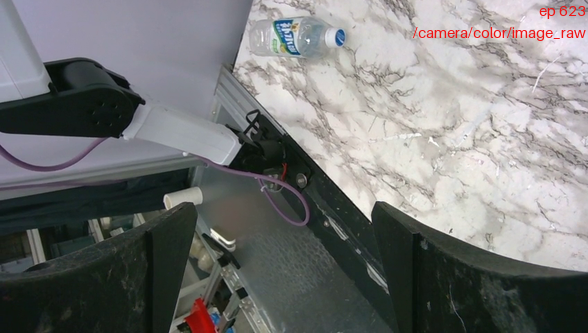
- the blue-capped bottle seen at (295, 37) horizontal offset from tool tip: 1 centimetre to the right
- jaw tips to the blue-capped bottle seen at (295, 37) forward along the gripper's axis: 40 centimetres
